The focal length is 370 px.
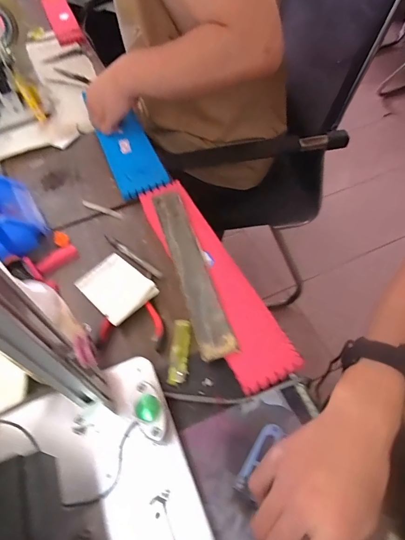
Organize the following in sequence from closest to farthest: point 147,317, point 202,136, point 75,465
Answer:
1. point 75,465
2. point 147,317
3. point 202,136

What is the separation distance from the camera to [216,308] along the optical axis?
0.46 m

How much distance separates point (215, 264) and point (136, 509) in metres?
0.29

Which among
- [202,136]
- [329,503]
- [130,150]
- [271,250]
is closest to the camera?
[329,503]

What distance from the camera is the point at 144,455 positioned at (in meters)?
0.36

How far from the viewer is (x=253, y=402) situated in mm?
394

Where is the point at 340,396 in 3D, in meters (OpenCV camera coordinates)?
(0.117, 0.108, 0.311)

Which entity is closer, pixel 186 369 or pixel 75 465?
pixel 75 465

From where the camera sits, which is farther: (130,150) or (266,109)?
(266,109)

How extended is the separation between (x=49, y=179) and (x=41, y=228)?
0.15 metres

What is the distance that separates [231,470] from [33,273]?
35.3 centimetres

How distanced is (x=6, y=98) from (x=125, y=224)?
1.290ft

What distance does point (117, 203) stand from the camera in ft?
1.95

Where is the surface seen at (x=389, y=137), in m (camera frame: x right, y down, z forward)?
(0.827, -0.587, 1.621)

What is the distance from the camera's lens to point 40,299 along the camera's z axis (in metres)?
0.37

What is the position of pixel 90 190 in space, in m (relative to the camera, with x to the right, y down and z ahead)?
(-0.189, -0.134, 0.618)

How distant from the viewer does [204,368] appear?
1.411ft

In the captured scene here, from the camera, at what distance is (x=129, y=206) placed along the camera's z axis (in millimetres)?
590

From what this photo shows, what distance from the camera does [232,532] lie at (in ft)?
1.09

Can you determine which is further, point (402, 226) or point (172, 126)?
point (402, 226)

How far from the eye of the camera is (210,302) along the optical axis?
0.47m

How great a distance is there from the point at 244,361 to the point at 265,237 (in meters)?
1.08

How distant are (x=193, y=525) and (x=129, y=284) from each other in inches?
10.92
